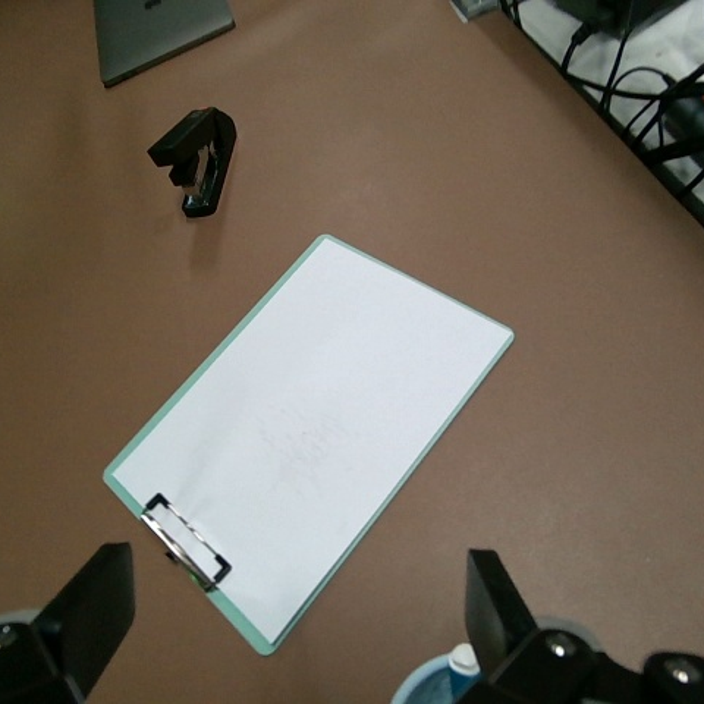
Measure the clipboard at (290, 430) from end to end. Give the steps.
Real size ≈ 30.6 cm
Opposite edges: (184, 568), (409, 277)
Size in the image = √((409 - 184)² + (568 - 277)²) = 368 px
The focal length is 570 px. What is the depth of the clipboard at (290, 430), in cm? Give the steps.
Distance = focal length × real size / size in the image = 570 × 30.6 / 368 = 47.4 cm
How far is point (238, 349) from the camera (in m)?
0.526
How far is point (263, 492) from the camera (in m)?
0.450
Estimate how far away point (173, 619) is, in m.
0.422
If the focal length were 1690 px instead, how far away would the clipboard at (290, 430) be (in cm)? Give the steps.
Distance = focal length × real size / size in the image = 1690 × 30.6 / 368 = 140.5 cm
